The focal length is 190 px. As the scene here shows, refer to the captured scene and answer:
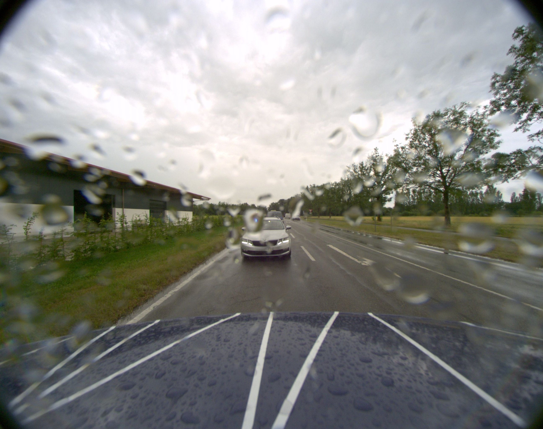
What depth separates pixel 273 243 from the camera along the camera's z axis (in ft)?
20.8

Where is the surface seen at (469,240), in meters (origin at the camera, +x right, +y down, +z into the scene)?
(12.30, 1.49, 11.91)

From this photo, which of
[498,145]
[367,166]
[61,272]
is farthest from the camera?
[367,166]

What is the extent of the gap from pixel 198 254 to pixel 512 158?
20.2 metres

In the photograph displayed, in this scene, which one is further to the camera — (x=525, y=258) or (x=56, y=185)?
(x=56, y=185)

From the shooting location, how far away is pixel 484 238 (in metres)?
13.4

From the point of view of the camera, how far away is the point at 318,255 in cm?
755

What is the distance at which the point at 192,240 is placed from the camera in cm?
1454

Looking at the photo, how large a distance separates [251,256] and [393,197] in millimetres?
32175

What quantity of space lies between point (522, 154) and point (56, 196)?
1588 inches

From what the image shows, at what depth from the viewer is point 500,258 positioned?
23.8 feet

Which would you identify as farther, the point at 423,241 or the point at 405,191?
the point at 405,191

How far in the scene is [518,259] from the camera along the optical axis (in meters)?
7.18

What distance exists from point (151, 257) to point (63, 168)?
22915 mm

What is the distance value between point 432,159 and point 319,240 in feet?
66.7

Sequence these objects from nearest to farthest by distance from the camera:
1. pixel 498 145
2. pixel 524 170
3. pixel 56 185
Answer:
pixel 524 170
pixel 498 145
pixel 56 185

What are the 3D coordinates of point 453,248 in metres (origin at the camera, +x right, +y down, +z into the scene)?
(8.96, 1.59, 9.44)

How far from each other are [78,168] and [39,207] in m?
5.53

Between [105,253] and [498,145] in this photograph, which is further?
[498,145]

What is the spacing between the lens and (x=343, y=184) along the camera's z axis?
44.6 metres

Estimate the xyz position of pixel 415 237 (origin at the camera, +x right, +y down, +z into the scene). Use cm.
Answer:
(1077, 153, 1438)

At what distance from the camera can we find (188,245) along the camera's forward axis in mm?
12208

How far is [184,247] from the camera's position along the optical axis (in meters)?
11.1
